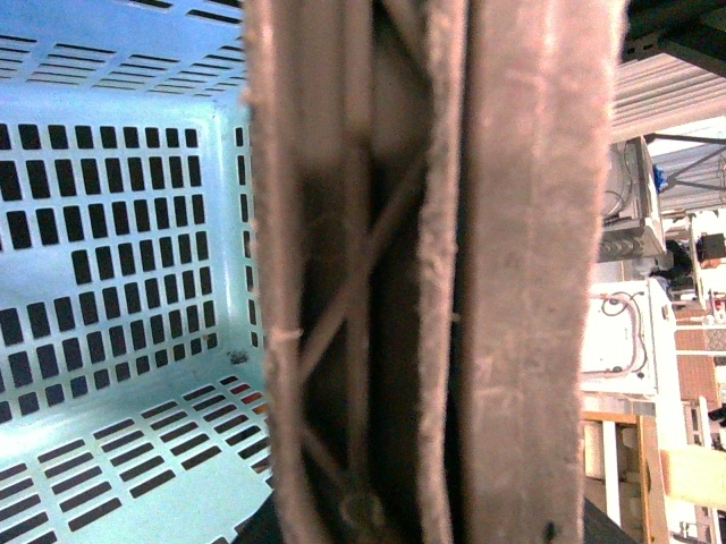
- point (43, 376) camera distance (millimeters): 271
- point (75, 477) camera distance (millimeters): 254
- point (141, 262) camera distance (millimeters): 301
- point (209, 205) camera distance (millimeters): 326
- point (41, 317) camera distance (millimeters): 265
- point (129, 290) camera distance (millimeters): 299
